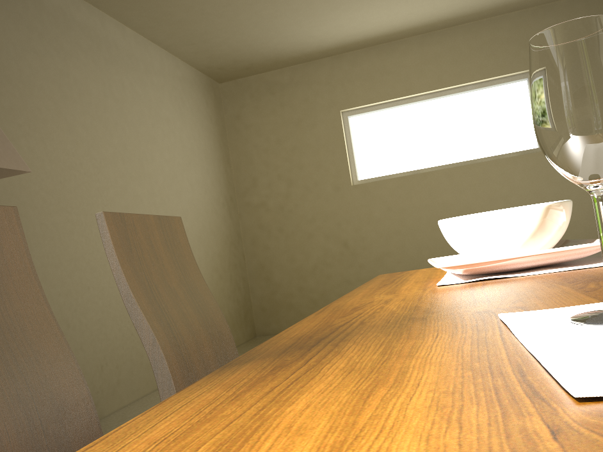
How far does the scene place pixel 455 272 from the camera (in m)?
0.94

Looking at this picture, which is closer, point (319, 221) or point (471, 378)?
point (471, 378)

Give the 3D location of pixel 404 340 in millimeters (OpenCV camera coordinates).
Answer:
(92, 102, 506)

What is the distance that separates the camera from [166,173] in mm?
5071

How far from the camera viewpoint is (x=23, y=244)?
858 millimetres

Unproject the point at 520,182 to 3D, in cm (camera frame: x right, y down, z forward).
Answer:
(224, -44, 581)

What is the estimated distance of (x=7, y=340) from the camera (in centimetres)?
75

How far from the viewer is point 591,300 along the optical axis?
57 centimetres

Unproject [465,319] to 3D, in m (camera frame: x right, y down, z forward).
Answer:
(0.17, 0.09, 0.57)

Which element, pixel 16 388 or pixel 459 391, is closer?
pixel 459 391

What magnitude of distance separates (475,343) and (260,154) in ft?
20.4

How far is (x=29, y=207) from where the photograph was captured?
3.37m

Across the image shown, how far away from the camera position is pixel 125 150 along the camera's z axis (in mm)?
4489

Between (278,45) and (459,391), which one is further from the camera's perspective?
(278,45)

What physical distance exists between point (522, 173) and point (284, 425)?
599cm

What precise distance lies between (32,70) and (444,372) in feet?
12.6

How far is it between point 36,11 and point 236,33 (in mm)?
1992

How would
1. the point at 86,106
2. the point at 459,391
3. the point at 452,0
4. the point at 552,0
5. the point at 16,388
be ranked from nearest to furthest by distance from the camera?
the point at 459,391
the point at 16,388
the point at 86,106
the point at 452,0
the point at 552,0

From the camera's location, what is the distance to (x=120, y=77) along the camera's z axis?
4578mm

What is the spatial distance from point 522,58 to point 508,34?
0.94 ft

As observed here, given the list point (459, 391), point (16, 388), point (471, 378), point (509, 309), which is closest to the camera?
point (459, 391)

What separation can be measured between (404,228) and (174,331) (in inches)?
203

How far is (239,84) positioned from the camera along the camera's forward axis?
21.7ft
